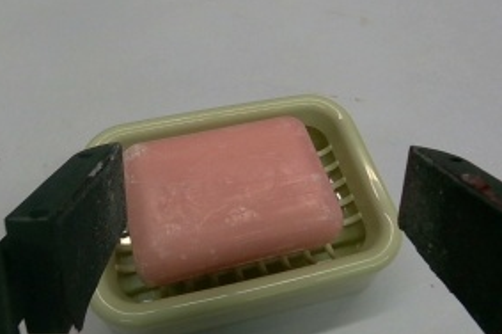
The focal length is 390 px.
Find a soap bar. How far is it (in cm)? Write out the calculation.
Location: (231, 194)
Edges: (212, 130), (244, 261)
Apparent size = √((244 - 212)² + (261 - 130)²) = 135 px
True size ≈ 5.1 cm
Distance = focal length · true size / apparent size = 390 · 5.1 / 135 = 14.7 cm
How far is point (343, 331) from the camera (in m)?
0.157
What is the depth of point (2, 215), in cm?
17.9
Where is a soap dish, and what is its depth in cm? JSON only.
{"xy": [345, 270], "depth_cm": 14.0}
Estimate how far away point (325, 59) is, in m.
0.239
